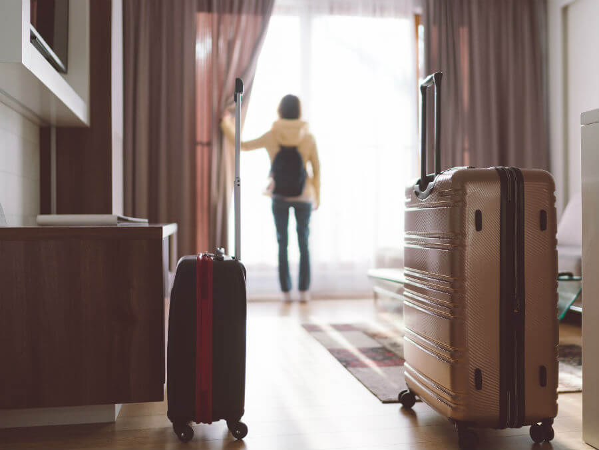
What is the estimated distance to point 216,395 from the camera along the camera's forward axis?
132 cm

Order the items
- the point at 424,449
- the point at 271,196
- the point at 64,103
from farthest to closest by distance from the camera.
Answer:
the point at 271,196 → the point at 64,103 → the point at 424,449

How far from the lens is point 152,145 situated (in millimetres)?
3953

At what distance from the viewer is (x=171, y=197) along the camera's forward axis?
396 cm

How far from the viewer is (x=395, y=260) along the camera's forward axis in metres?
3.57

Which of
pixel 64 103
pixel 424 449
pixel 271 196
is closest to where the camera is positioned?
pixel 424 449

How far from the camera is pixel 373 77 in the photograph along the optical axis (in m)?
4.29

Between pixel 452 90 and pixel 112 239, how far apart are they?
11.6ft

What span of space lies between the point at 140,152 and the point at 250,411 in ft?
8.89

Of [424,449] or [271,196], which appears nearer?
[424,449]

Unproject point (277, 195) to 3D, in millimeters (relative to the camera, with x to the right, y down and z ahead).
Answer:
(-152, -210, 3816)

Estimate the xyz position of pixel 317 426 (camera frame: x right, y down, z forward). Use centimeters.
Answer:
(5, 53, 144)

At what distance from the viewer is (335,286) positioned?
13.8ft

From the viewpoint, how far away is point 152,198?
394 cm

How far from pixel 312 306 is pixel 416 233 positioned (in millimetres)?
2326

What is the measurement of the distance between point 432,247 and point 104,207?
1.52m

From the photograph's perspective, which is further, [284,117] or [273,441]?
[284,117]

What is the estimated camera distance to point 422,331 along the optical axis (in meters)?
1.43

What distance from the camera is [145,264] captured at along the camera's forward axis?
1347 millimetres

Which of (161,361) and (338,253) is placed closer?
(161,361)

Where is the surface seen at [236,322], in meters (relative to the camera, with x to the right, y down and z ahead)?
(-0.15, 0.24, 1.32)

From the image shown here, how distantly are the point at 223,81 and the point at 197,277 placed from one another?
296cm

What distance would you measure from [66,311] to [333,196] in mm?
3098
